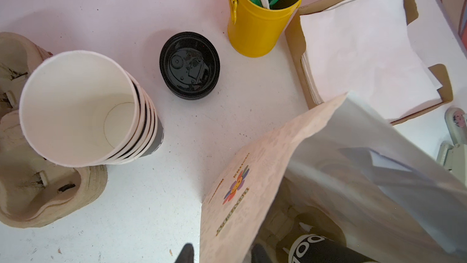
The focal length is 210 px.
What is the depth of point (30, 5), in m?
0.34
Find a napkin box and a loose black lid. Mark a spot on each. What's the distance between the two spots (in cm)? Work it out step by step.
Napkin box: pixel (364, 54), depth ≈ 34.7 cm
Loose black lid: pixel (189, 65), depth ≈ 32.9 cm
Gap in the image plane ≈ 29.0 cm
Depth gap = 34.7 - 32.9 = 1.8 cm
Total distance = sqrt(gap in the image plane^2 + depth gap^2) = sqrt(29.0^2 + 1.8^2) = 29.1 cm
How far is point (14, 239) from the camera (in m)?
0.31
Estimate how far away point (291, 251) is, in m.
0.30
